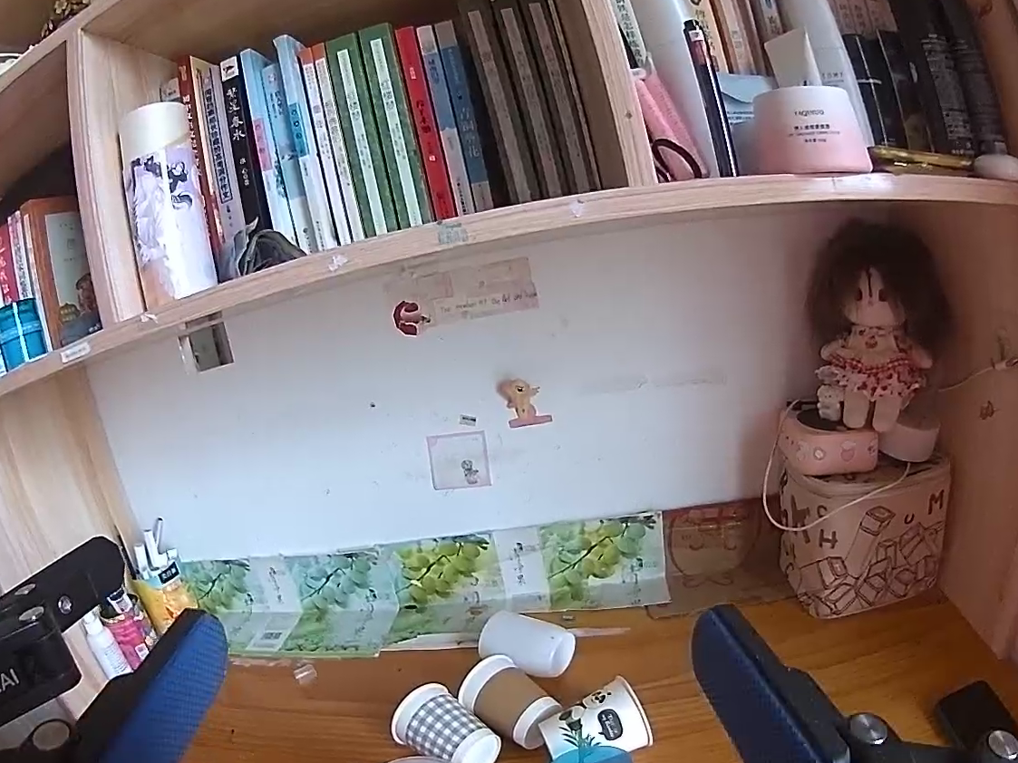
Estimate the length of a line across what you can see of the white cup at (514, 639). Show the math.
Actual size ≈ 10.3 cm
Endpoints: (482, 629), (572, 659)
Size in pixels = sqrt((572 - 482)^2 + (659 - 629)^2) = 95 px
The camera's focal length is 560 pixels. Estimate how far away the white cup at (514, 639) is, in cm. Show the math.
Distance from the camera = focal length * actual size / size in pixels = 560 * 10.3 / 95 = 60.7 cm
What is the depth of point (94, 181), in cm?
33.5
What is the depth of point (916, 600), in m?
0.486
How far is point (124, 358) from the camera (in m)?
0.713
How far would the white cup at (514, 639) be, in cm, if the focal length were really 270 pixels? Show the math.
Distance from the camera = focal length * actual size / size in pixels = 270 * 10.3 / 95 = 29.3 cm
